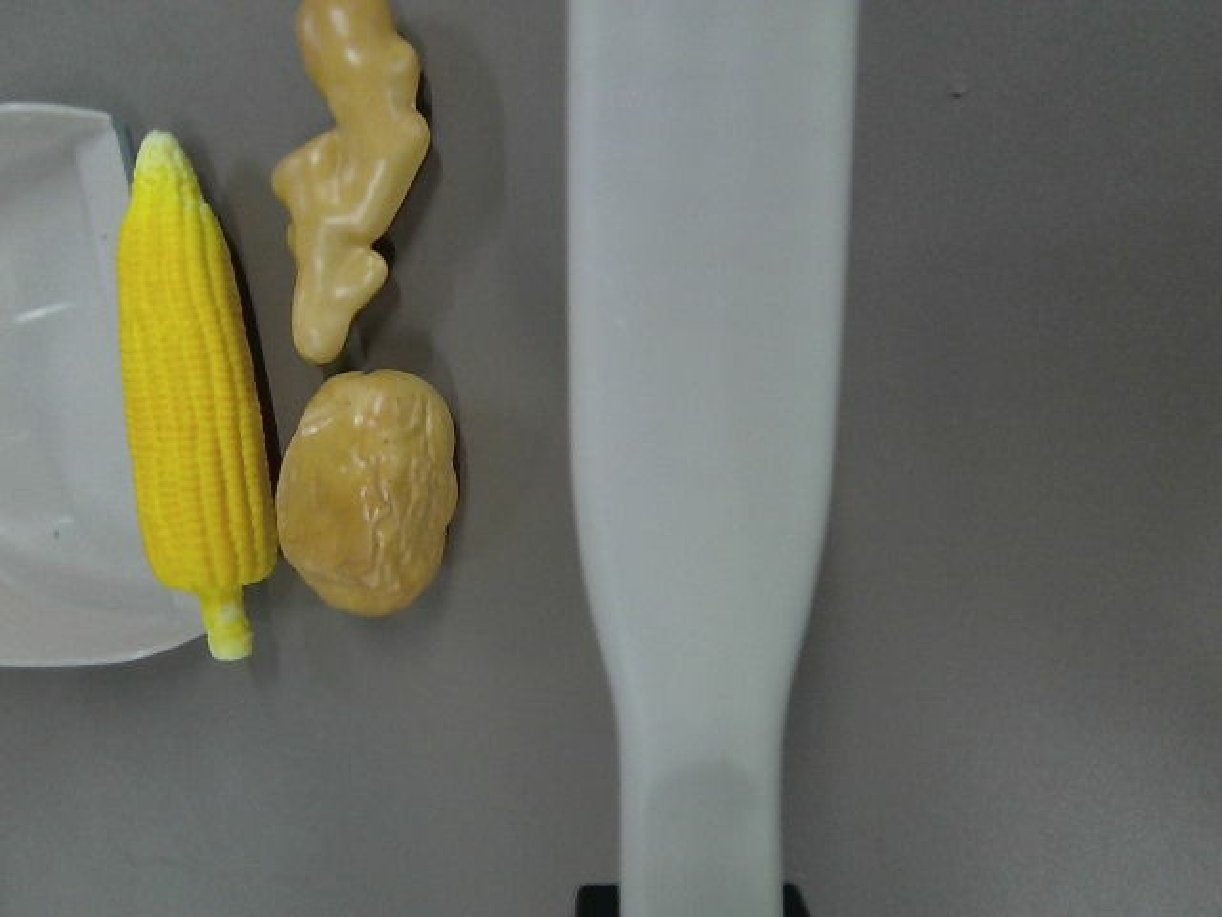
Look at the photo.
Question: Determine the length of the corn cob at (197, 447). Answer in millimeters. No need to be exact. Tell me briefly.
Answer: 214 mm.

Question: Can you measure the corn cob at (197, 447) to the ginger root at (340, 186)? Answer in millimeters. No need to be exact. Tell me briefly.
Answer: It's about 115 mm.

